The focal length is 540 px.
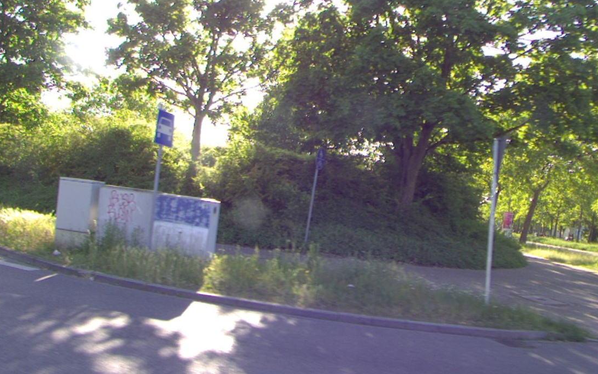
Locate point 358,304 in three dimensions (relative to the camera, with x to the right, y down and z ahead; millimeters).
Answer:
(948, 1803, 8442)

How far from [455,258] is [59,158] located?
47.3 ft

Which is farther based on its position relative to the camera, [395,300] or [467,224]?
[467,224]

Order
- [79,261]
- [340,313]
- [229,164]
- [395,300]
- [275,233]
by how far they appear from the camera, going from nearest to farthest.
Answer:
[340,313] → [395,300] → [79,261] → [275,233] → [229,164]

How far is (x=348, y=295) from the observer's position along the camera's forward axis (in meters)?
8.74

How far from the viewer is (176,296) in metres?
8.11

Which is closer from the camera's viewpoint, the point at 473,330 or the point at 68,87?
the point at 473,330

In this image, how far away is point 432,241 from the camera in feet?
58.1

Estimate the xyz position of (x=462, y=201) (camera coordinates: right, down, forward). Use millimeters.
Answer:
(7187, 597, 23358)

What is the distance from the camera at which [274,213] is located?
16989mm

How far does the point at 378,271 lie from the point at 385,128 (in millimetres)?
6734

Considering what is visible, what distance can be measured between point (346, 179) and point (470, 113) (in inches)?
272

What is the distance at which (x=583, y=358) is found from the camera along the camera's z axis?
23.3 ft

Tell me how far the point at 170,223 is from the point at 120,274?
156 centimetres

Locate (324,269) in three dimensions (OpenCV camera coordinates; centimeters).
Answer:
(52, 155, 1041)

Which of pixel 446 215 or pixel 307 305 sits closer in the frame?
pixel 307 305

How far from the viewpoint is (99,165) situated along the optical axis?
18783 mm

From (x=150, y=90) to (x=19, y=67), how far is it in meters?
11.0

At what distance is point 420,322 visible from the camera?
7842 millimetres

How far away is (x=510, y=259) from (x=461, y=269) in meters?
3.70

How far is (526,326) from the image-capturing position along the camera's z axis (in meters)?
8.47

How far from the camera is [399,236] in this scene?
16882 millimetres

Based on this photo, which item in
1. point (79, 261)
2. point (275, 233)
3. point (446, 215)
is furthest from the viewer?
point (446, 215)
